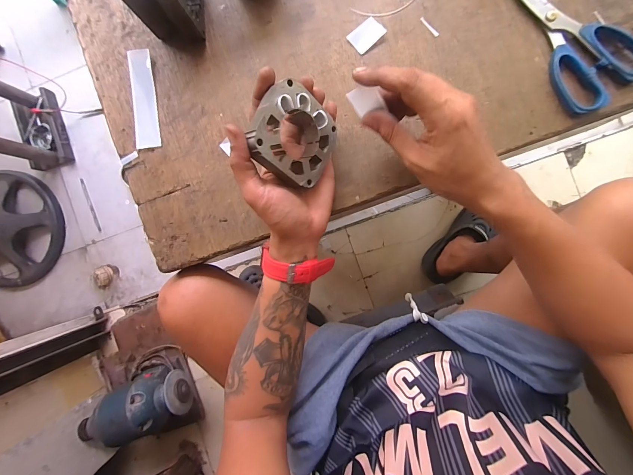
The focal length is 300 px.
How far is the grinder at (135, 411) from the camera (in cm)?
77.6
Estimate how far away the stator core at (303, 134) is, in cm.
28.3
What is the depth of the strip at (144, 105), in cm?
35.7
